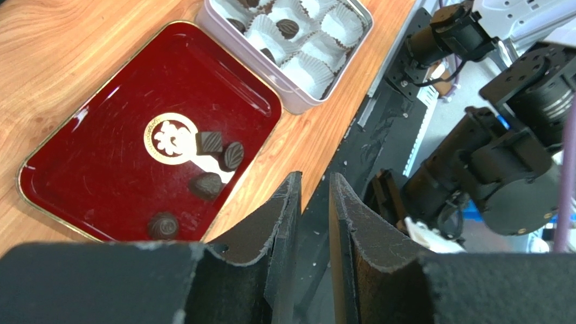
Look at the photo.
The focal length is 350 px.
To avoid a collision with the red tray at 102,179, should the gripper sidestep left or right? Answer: Right.
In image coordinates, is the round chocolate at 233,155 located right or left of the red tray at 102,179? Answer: Right.
